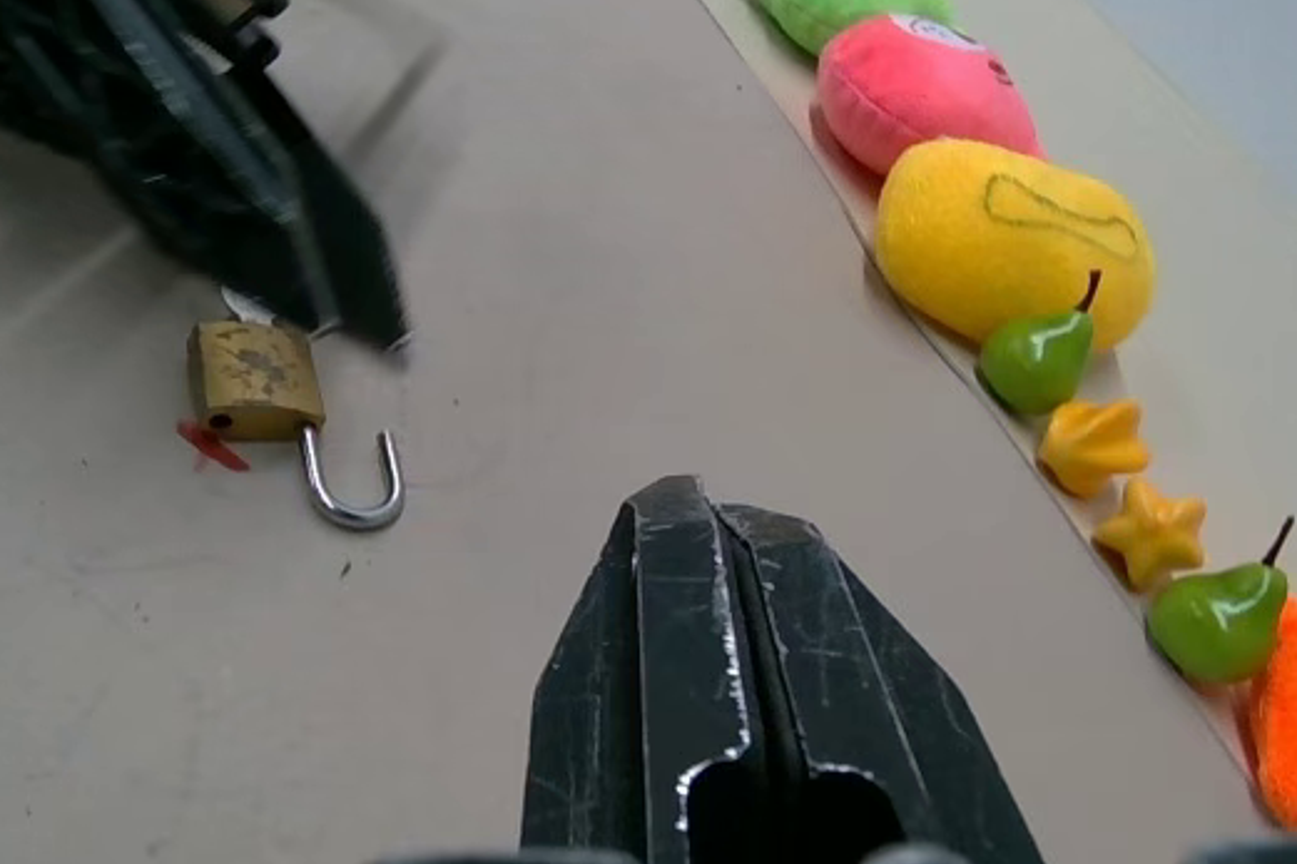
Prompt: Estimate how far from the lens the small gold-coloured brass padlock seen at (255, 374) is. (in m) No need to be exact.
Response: Around 0.20 meters.

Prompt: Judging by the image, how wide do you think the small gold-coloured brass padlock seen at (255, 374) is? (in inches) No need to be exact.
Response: Around 1 inch.

